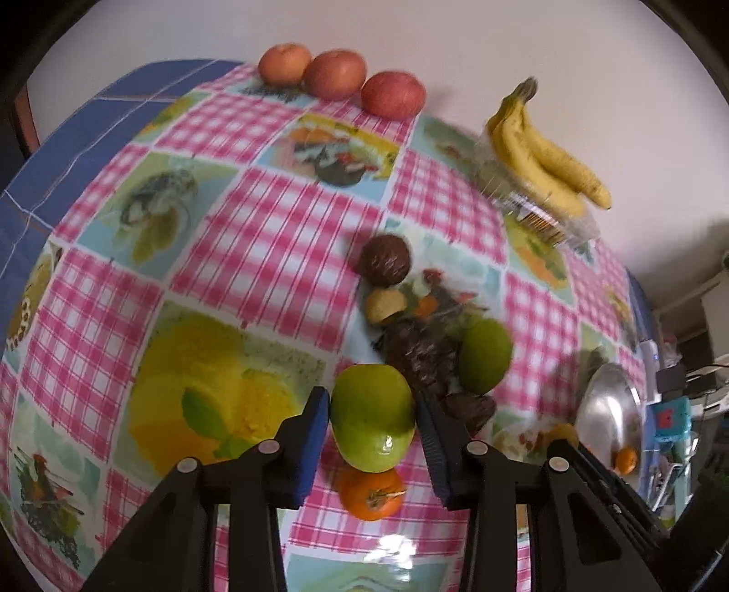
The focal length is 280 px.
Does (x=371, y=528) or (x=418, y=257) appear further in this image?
(x=418, y=257)

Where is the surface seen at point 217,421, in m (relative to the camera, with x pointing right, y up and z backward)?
(-0.086, -0.058, -0.135)

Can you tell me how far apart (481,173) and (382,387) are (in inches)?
10.52

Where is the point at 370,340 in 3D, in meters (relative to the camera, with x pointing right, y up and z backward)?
(0.001, -0.013, -0.182)

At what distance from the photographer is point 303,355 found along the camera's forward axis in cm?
16.5

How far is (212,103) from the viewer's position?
8.30 inches

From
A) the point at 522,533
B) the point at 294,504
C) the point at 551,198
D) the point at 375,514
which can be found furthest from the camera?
the point at 551,198

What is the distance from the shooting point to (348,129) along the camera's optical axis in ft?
0.821

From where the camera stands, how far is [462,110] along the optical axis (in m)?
0.314

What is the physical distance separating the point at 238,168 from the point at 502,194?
0.271 meters

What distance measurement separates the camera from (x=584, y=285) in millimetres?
293

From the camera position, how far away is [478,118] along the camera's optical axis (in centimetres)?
31.8

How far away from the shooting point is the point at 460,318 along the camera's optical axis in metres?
0.208

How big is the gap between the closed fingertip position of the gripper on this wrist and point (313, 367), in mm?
48

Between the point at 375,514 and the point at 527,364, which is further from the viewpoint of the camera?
the point at 527,364

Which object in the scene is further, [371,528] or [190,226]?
[190,226]

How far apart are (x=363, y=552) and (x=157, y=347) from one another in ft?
0.593

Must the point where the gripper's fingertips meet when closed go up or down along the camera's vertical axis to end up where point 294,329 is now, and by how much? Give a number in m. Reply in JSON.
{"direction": "up", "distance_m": 0.029}

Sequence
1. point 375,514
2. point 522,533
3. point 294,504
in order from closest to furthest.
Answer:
point 294,504, point 375,514, point 522,533

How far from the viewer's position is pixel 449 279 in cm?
21.6

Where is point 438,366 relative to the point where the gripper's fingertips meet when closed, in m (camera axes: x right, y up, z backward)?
(0.042, 0.007, -0.033)

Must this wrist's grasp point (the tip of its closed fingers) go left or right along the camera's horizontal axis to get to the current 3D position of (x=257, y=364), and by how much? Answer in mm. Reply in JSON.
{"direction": "left", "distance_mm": 65}

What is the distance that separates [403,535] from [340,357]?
127 millimetres

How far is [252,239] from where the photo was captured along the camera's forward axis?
17.8 centimetres

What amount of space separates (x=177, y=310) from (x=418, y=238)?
0.186 meters

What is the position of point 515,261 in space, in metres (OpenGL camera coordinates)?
(0.146, 0.059, -0.248)

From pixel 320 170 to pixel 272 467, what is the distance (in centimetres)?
22.6
